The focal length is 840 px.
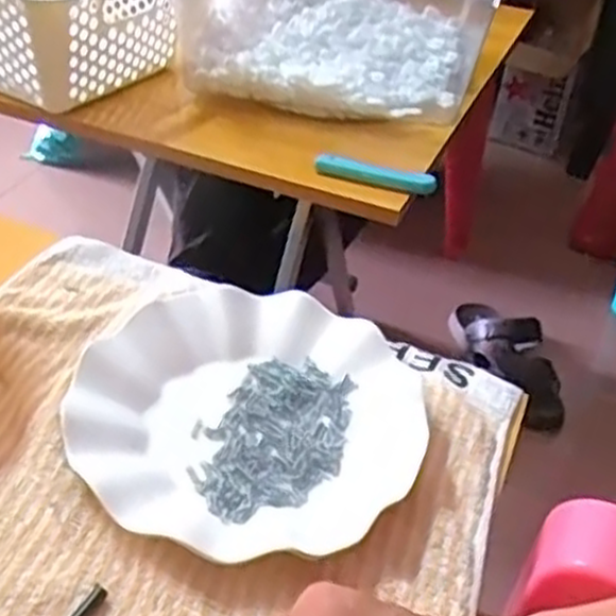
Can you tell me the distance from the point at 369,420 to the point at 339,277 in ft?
2.845

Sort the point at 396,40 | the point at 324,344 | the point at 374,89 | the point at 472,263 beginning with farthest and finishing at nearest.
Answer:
the point at 472,263 → the point at 396,40 → the point at 374,89 → the point at 324,344

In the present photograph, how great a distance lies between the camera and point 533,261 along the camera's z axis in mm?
1470

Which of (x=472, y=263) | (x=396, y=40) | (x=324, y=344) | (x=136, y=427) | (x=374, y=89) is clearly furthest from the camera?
(x=472, y=263)

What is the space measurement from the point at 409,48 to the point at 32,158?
1.037m

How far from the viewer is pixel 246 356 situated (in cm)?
50.0

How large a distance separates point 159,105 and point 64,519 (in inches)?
20.70

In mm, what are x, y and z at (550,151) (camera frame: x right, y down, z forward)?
(531, -344, 1843)

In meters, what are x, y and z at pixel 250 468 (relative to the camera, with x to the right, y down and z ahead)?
(-0.029, 0.081, 0.431)

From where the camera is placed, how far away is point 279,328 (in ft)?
1.667

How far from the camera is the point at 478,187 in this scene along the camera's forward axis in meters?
1.433

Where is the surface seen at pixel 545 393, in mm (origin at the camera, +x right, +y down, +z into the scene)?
(334, 119, 1213)

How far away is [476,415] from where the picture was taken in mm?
483

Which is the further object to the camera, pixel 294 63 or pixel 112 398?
pixel 294 63

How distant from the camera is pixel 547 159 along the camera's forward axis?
1813 millimetres

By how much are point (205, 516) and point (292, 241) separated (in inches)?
28.19

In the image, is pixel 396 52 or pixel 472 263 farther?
pixel 472 263

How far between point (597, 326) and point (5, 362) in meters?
1.148

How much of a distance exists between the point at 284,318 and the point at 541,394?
793 mm

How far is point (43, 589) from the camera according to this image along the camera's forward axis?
1.226 ft

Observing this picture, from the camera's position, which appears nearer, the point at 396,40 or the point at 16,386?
the point at 16,386

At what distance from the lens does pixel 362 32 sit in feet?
2.848

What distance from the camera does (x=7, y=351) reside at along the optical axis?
49.0 centimetres
